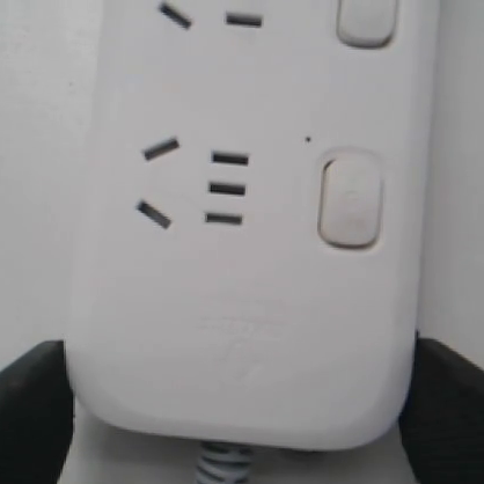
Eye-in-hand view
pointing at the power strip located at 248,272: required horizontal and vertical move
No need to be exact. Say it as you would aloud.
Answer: Right zero centimetres, up three centimetres
